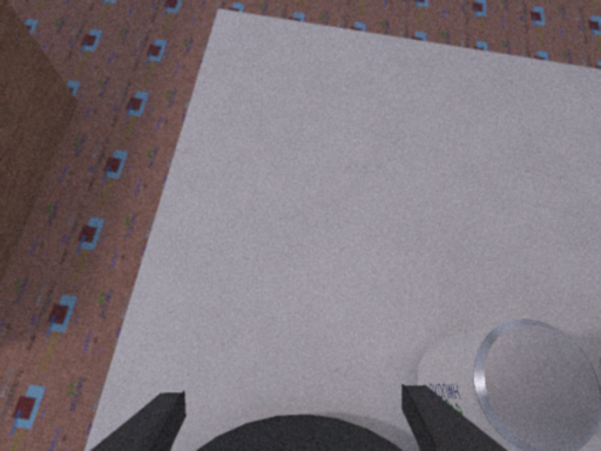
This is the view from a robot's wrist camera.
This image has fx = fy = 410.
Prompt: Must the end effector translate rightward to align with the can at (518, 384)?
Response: yes

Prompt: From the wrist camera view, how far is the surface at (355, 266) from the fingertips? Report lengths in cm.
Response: It measures 23.9 cm.

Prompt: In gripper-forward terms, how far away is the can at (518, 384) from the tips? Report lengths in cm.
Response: 9.3 cm.

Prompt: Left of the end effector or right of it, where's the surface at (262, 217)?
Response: Looks like left.

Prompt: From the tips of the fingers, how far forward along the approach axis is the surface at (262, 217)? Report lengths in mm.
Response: 250 mm or so.

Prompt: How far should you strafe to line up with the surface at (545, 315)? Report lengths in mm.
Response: Probably 219 mm to the right.

